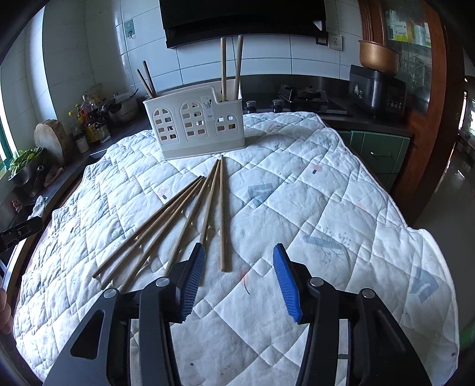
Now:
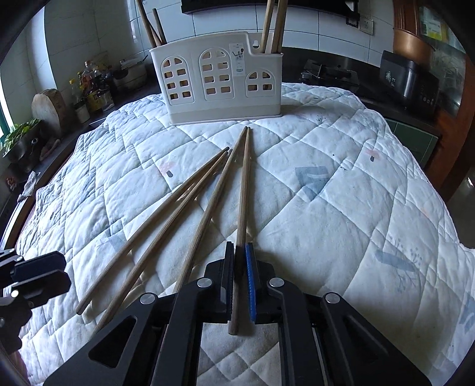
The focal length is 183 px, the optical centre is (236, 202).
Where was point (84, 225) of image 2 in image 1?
[104, 233]
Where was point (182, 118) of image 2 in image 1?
[171, 154]
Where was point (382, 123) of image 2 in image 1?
[336, 138]
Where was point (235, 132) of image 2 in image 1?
[209, 164]
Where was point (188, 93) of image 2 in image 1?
[174, 136]
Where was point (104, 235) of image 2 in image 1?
[120, 238]
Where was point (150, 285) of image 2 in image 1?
[154, 264]
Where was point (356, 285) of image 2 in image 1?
hidden
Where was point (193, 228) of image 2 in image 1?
[180, 228]
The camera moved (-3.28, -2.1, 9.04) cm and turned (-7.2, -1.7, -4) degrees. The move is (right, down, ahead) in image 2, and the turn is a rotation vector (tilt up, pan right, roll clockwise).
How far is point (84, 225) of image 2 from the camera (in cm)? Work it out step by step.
In image 1: (104, 233)
Lens distortion: too large to triangulate
Depth by eye ≈ 15.8 cm
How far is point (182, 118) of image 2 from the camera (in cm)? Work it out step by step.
In image 1: (171, 154)
Lens distortion: too large to triangulate
Depth by eye ≈ 27.3 cm
